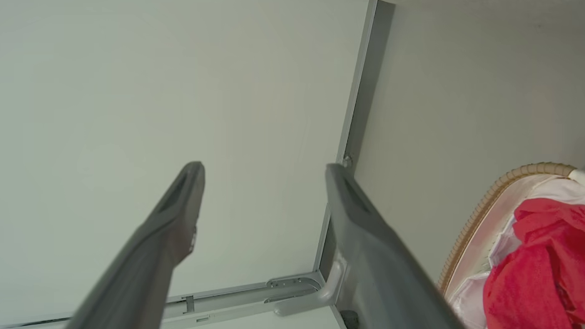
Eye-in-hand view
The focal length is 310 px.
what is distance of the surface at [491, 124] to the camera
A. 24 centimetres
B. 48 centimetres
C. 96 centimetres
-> B.
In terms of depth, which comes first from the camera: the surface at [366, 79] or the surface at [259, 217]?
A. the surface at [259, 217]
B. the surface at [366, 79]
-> B.
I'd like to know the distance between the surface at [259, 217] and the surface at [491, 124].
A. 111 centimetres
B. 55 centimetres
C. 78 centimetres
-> B.
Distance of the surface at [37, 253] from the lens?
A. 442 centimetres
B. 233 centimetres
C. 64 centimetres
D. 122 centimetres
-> C.
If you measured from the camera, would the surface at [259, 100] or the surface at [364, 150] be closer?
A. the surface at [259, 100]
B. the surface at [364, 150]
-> A.
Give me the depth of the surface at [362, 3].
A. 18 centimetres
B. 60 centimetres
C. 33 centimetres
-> B.
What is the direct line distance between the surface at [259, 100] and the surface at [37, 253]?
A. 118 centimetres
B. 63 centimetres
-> B.
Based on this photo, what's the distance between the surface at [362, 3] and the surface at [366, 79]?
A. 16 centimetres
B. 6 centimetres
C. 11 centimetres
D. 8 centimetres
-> A.
